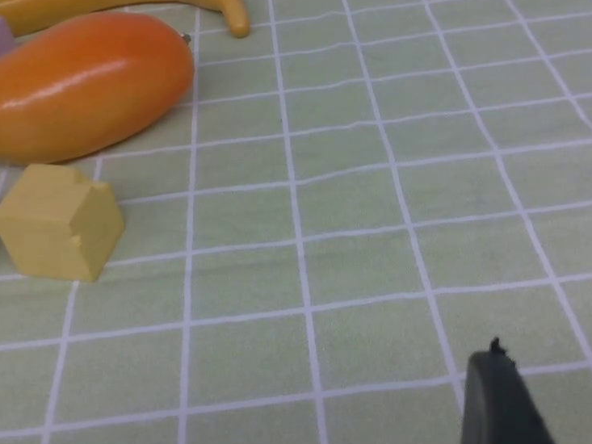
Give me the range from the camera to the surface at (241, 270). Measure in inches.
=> 11.7 inches from the camera.
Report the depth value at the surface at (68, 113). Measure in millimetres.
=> 339 millimetres, roughly.
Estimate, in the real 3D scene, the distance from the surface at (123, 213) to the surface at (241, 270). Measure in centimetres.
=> Somewhere around 6.9 centimetres.
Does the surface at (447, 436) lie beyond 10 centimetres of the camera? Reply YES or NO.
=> YES
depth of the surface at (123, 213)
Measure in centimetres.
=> About 33.0 centimetres.
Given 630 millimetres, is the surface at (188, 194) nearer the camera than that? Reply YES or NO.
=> YES
